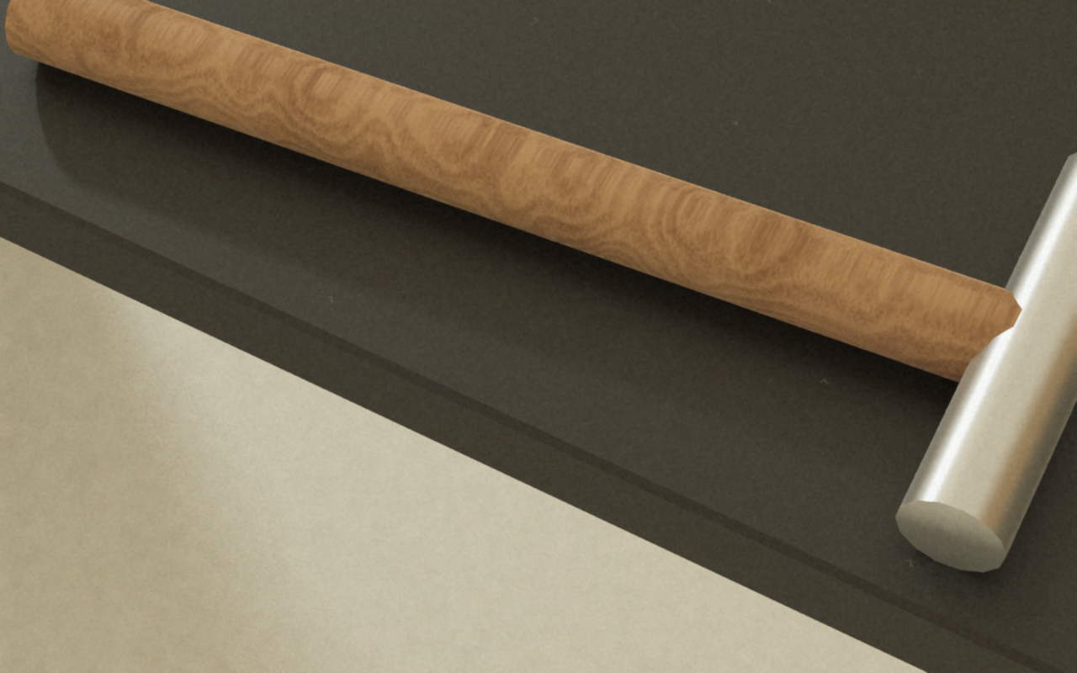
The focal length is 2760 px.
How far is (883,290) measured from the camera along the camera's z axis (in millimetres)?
659

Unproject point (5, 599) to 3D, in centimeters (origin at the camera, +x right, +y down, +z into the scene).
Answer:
(-31.8, 15.7, 165.1)

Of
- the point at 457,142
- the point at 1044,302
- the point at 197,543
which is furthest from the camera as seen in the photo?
the point at 197,543

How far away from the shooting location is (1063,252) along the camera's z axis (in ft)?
2.162

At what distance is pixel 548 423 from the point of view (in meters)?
0.675

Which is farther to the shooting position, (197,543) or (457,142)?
(197,543)

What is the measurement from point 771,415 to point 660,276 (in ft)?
0.151

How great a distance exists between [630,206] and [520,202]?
29 mm

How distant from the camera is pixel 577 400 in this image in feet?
2.223

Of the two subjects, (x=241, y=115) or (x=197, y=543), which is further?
(x=197, y=543)

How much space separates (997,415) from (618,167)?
0.117m

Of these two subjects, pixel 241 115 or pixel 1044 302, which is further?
pixel 241 115

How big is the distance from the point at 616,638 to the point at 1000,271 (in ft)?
3.070

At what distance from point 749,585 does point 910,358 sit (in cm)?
6.8

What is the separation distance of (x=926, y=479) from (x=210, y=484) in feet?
3.597

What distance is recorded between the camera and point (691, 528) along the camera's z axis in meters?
0.666

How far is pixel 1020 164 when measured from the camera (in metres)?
0.708

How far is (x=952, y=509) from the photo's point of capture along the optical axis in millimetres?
623

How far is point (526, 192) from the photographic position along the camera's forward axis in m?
0.688

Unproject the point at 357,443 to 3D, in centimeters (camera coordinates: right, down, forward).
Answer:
(-11.1, 6.6, 169.4)

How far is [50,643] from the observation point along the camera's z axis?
163.1 centimetres

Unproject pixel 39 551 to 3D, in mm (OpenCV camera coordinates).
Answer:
(-301, 130, 1668)

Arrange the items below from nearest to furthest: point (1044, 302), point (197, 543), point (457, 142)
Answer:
point (1044, 302)
point (457, 142)
point (197, 543)
